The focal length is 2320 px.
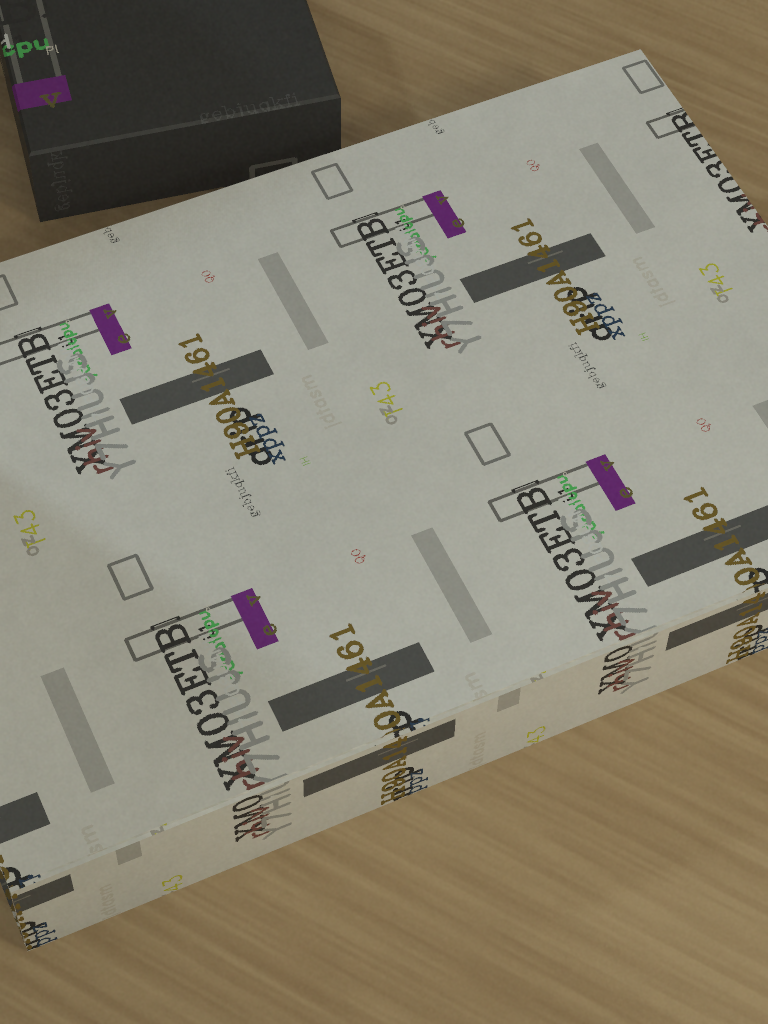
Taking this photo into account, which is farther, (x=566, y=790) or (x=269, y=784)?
(x=566, y=790)

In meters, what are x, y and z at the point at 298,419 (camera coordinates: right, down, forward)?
(-0.020, -0.022, 0.553)

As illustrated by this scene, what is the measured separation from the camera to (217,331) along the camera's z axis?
0.57 meters

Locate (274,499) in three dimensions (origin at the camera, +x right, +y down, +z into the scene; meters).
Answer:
(-0.025, -0.003, 0.540)

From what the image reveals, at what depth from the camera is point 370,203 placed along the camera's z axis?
1.938 feet

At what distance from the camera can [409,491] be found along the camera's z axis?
54.2 cm

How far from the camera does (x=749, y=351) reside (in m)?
0.57

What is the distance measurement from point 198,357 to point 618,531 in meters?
0.11

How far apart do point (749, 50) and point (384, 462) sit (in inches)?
7.90

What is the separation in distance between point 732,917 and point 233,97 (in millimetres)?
253

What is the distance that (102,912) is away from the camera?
1.680ft

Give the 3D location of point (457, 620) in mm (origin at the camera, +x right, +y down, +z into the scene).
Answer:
(17, 24, 522)

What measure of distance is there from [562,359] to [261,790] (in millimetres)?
136

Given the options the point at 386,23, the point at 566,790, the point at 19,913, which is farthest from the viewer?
the point at 386,23

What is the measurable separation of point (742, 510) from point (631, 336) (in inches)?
2.20

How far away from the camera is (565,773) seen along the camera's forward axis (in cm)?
53.7

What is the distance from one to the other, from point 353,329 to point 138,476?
6.7 cm

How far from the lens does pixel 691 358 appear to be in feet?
1.85

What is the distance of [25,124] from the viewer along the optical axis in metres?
0.61

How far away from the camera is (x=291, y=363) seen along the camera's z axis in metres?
0.56

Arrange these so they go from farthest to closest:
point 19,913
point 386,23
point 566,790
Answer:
point 386,23 → point 566,790 → point 19,913

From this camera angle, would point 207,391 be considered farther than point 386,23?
No
